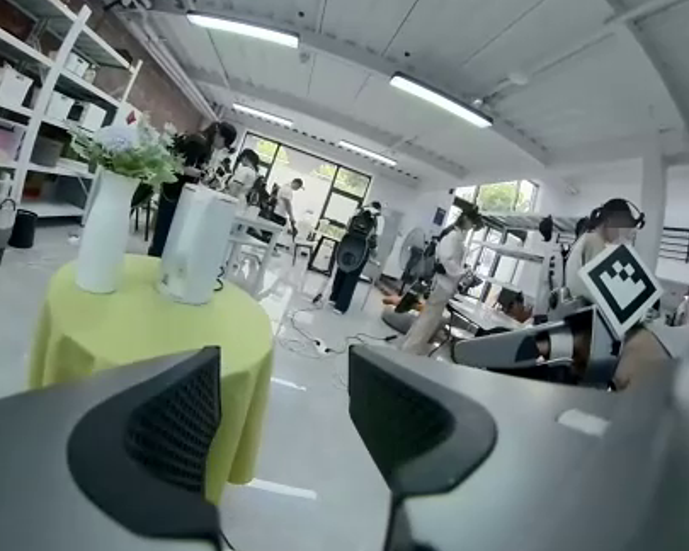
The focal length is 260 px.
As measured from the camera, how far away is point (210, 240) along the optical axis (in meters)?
0.468

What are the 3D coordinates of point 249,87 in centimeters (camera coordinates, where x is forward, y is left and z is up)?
(332.7, 147.2, 311.5)

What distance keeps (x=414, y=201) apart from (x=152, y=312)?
5.050 m

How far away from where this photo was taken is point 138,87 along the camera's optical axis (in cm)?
224.0

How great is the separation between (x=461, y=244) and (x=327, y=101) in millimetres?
2911

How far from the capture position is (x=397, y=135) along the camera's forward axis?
3.999 meters

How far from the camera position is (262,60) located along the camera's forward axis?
2.581 meters

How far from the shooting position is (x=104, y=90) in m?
1.643

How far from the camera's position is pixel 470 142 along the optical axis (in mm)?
3448

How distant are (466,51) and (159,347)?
2.905 m

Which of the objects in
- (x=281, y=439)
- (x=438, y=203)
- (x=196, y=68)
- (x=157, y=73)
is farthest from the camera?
(x=438, y=203)

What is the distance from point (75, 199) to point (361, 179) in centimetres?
432.8

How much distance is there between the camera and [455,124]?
3119 mm

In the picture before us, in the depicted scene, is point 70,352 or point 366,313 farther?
point 366,313

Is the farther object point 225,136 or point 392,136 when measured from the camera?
point 392,136

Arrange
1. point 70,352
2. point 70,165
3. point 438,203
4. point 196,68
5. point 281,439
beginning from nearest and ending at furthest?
point 70,352 < point 281,439 < point 70,165 < point 196,68 < point 438,203

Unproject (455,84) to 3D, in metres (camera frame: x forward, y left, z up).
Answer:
(2.280, -1.297, 1.965)

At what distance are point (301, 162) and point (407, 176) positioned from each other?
6.800ft

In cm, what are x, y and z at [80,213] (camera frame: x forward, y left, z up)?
(171.7, 267.5, 53.7)

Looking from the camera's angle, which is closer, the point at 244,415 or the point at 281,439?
the point at 244,415

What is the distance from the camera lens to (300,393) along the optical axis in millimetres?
1408

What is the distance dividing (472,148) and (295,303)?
3.479 m

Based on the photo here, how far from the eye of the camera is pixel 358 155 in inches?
171.36
